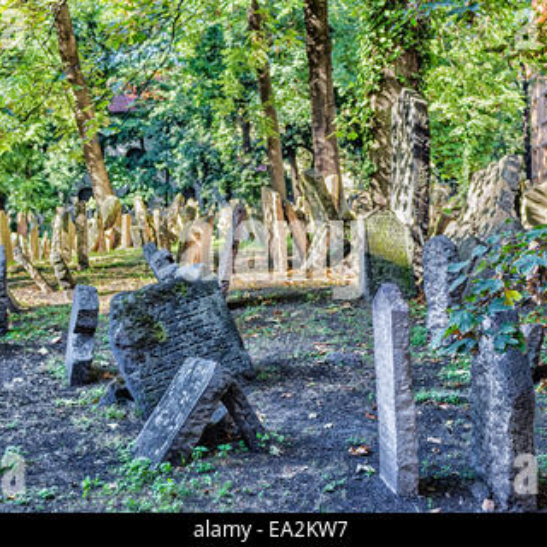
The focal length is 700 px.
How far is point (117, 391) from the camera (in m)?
6.621
